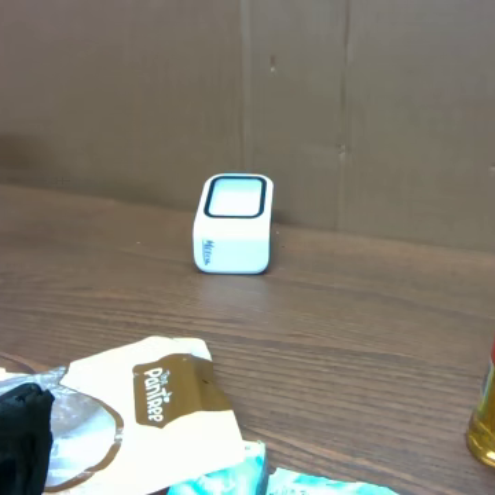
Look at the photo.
[request] Relative to the gripper, how far over to the left or right is the PanTree pouch at column 145, row 425?
[reply] left by 0.094 m
[request] How far forward is the PanTree pouch at column 145, row 425, measured from the fingertips along where the gripper points?
[reply] roughly 0.143 m
